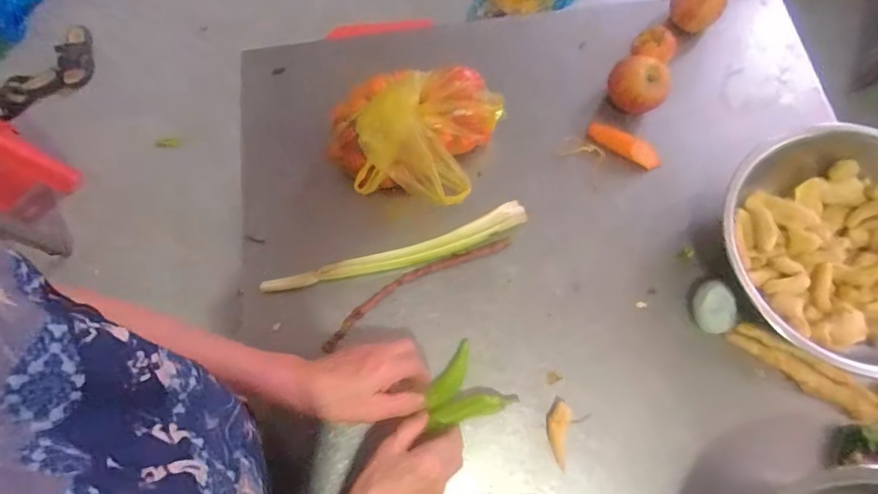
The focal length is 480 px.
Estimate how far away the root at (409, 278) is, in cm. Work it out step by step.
Edge pixels: (322, 351), (508, 238)
True size ≈ 26.2 cm
Size in pixels = sqrt((508 - 322)^2 + (351 - 238)^2) = 218 px
Depth = focal length * true size / size in pixels = 480 * 26.2 / 218 = 57.7 cm
